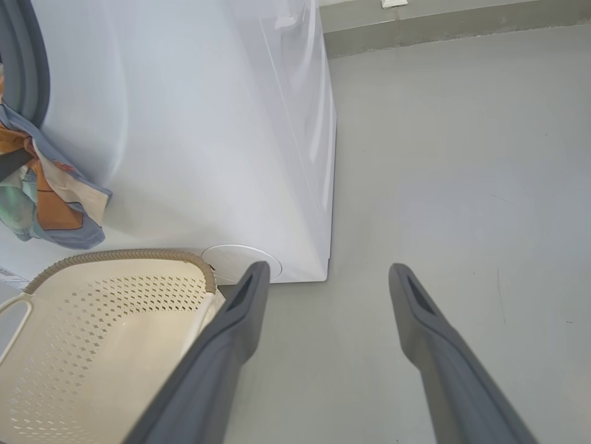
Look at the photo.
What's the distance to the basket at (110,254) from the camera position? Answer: 39.8 centimetres
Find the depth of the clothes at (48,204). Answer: 29.3 centimetres
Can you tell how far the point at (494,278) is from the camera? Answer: 37.7 centimetres
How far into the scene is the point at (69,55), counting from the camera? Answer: 22.1 centimetres
